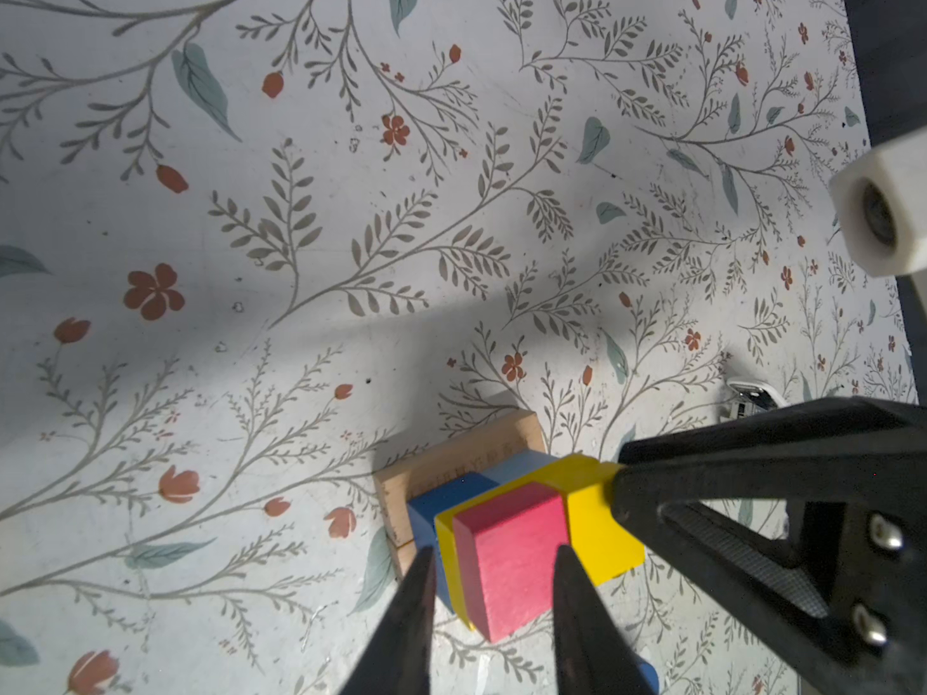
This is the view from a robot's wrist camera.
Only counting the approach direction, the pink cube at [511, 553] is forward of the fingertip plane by 1.8 cm.
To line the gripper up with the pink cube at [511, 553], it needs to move 0.6 cm to the right.
